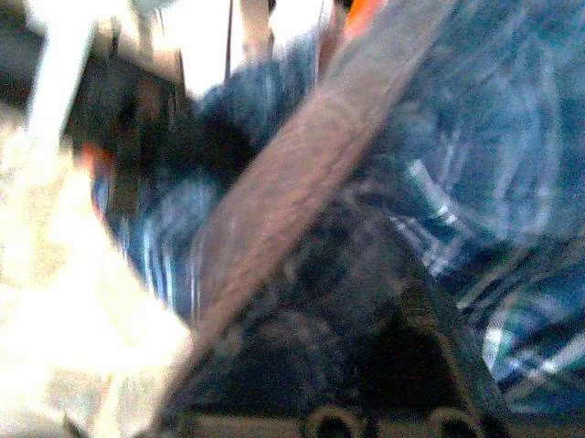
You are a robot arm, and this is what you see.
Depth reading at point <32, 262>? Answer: 96.0 centimetres
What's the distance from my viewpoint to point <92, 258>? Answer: 97.6 centimetres
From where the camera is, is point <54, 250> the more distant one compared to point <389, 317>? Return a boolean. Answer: true
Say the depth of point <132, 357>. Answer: 83.5 centimetres
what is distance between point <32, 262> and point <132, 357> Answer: 38.7 centimetres
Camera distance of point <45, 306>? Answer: 89.5 centimetres
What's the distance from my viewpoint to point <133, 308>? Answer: 90.0 centimetres
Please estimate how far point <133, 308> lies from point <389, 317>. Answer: 95.0 centimetres
